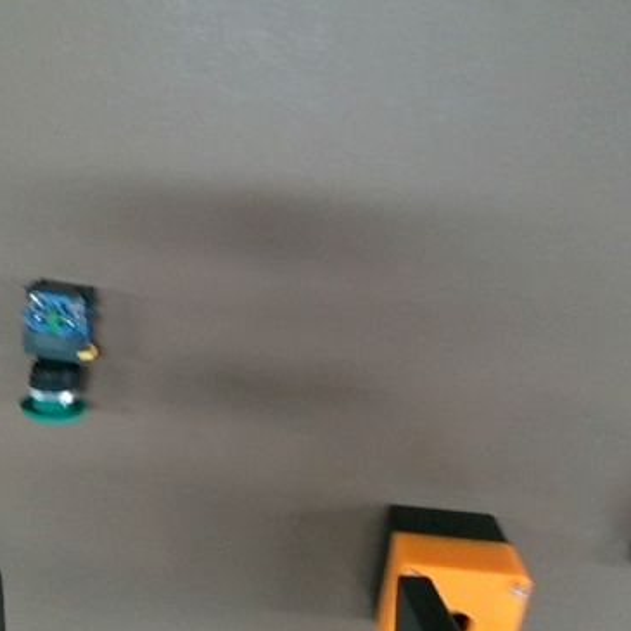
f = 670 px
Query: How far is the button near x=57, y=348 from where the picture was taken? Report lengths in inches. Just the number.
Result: 14.7
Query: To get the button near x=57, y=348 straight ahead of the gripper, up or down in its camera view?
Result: up
